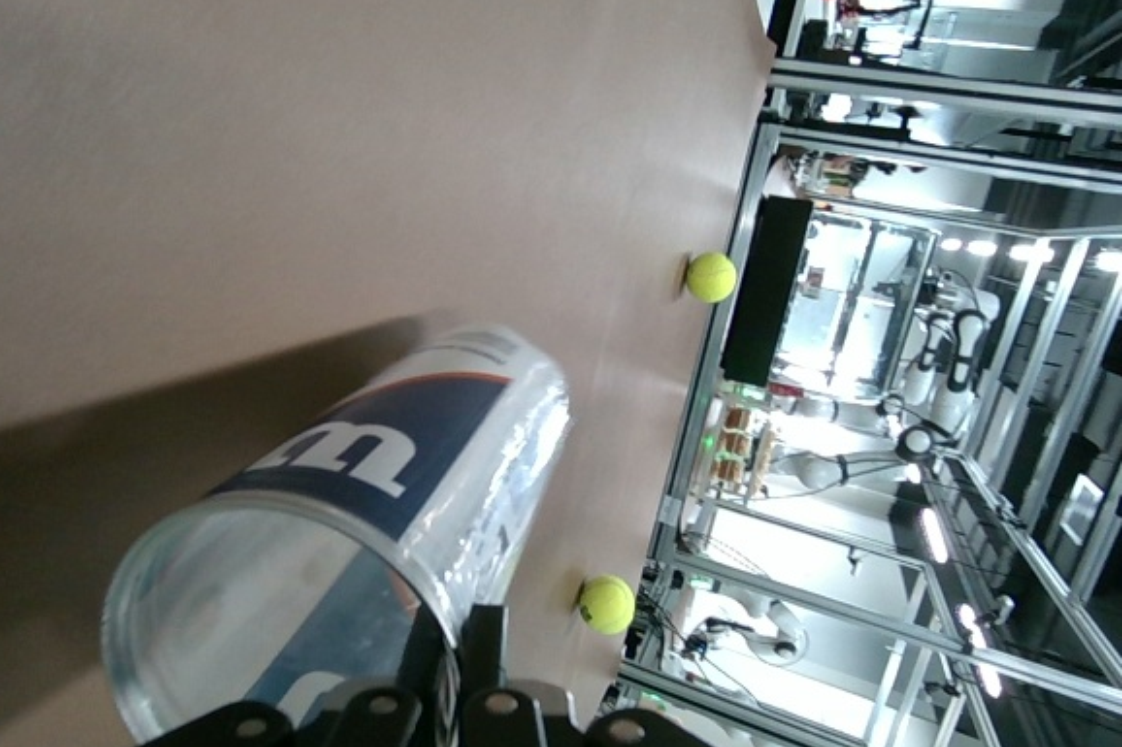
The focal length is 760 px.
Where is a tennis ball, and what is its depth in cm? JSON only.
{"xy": [606, 598], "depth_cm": 88.3}
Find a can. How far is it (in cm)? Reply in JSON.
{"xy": [282, 588], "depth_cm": 18.9}
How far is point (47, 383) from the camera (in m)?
0.168
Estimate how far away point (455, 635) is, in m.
0.145
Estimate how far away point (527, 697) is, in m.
0.121
